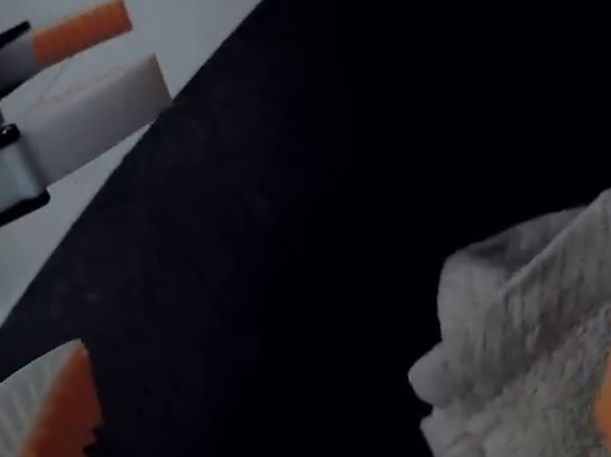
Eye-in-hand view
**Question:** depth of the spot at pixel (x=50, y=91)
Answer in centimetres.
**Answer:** Roughly 55.4 centimetres.

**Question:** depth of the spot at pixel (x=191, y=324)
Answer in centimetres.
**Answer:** Roughly 33.1 centimetres.

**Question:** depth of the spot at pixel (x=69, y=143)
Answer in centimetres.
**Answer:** Roughly 15.8 centimetres.

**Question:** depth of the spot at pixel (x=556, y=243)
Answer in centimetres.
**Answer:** Roughly 14.4 centimetres.

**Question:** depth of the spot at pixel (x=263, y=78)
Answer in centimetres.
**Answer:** Roughly 36.8 centimetres.

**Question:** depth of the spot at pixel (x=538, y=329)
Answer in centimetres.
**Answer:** Roughly 14.8 centimetres.

